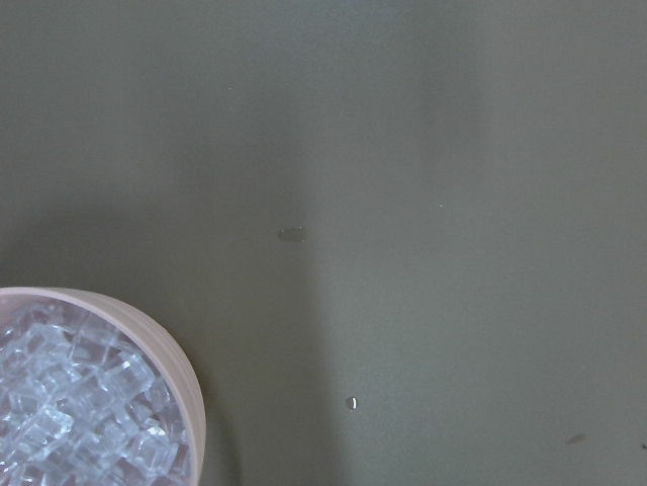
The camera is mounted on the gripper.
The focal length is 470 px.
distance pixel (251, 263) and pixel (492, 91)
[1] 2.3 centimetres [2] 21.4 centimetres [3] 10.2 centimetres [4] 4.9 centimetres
[2]
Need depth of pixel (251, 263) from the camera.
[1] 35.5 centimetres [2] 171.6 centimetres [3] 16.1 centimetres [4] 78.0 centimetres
[1]
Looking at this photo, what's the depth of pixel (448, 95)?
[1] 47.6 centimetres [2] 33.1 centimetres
[2]
